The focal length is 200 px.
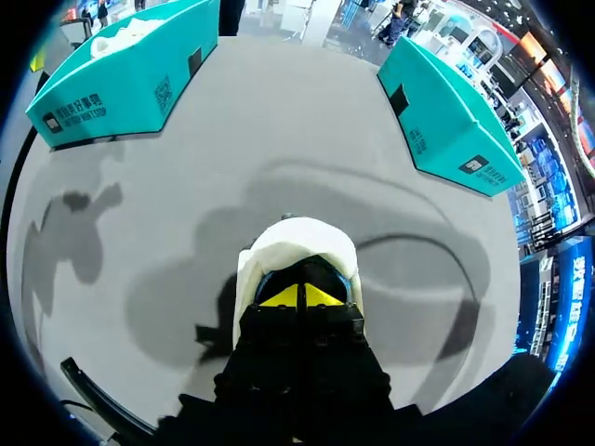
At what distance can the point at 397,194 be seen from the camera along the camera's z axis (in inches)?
10.14

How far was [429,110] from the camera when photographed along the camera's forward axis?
0.239m

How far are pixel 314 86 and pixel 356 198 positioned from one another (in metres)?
0.218

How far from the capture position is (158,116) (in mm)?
183

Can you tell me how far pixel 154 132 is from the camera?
0.198m

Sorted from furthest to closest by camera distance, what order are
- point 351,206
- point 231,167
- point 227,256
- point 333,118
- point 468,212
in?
point 468,212
point 333,118
point 351,206
point 231,167
point 227,256

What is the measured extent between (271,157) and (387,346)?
0.890ft

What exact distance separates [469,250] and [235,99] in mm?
480

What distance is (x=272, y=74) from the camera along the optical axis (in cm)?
28.5

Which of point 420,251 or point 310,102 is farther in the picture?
point 310,102

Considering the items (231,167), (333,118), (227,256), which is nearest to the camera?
(227,256)

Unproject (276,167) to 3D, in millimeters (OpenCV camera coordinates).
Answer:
(-29, -54, 224)

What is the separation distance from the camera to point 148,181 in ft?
0.590

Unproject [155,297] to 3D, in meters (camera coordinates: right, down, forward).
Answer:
(-0.148, 0.085, 0.146)

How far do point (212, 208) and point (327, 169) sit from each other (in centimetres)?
14.4

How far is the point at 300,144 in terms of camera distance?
244mm

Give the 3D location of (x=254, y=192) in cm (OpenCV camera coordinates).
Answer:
(-5.1, -2.3, 20.8)

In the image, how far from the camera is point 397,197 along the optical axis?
256mm

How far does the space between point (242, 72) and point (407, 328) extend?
1.542 ft

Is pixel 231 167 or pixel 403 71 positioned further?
pixel 403 71

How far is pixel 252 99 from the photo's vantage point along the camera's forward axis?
0.829ft

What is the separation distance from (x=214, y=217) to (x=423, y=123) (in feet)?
1.116

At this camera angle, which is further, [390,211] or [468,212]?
[468,212]
